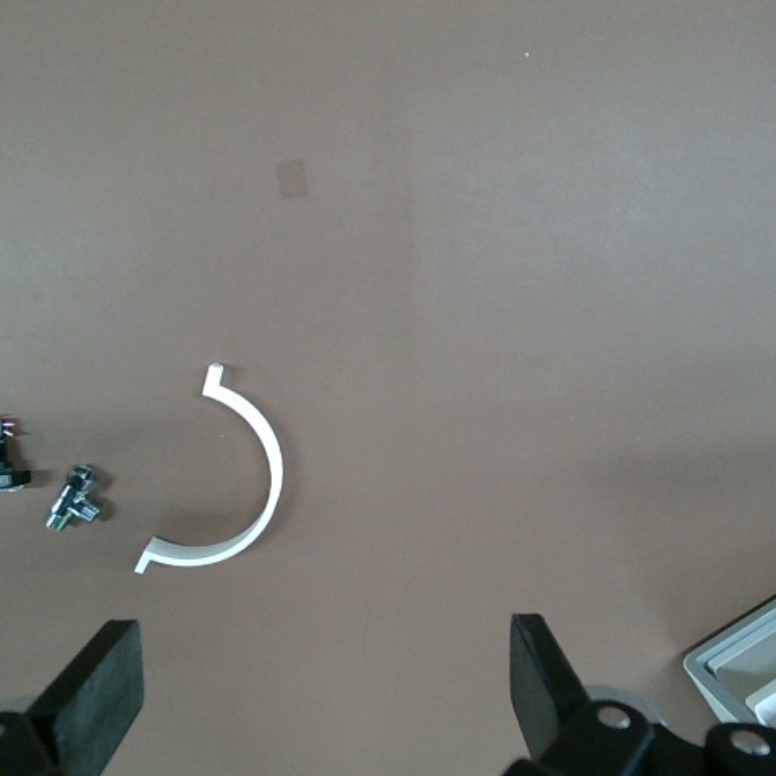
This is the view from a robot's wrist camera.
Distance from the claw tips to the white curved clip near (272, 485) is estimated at 0.384 metres.
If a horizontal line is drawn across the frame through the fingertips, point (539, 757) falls below it.
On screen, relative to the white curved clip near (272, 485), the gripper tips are lower.
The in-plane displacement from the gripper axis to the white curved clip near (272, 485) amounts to 0.073 metres left and 0.049 metres down.
